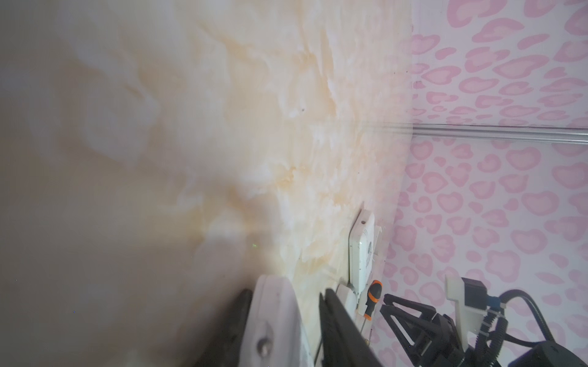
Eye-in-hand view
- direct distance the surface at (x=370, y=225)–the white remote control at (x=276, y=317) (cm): 19
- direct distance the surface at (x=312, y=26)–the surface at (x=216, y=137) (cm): 8
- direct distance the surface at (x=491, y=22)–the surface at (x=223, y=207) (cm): 54
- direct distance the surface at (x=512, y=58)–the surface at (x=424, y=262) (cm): 59
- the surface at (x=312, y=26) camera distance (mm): 105
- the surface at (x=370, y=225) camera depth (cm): 25
